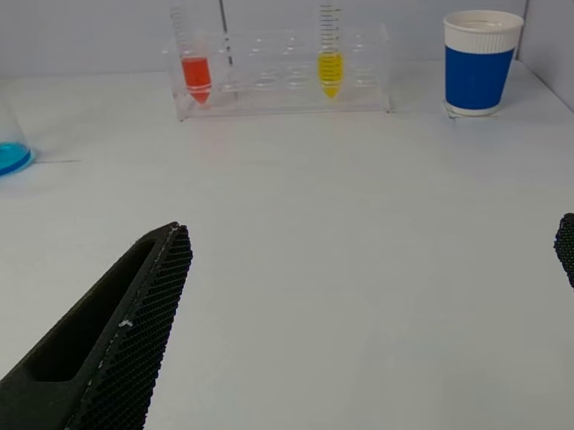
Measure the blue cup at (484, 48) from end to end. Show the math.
Physical size ≈ 10.7 cm
Edge pixels: (484, 10), (484, 115)
Apparent size = 115 - 10 = 105 px
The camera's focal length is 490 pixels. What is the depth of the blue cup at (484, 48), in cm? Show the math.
Depth = focal length · physical size / apparent size = 490 · 10.7 / 105 = 49.9 cm
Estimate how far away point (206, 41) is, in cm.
64.6
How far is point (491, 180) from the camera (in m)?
0.413
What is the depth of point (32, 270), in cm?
33.8
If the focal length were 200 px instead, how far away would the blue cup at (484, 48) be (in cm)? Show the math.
Depth = focal length · physical size / apparent size = 200 · 10.7 / 105 = 20.4 cm
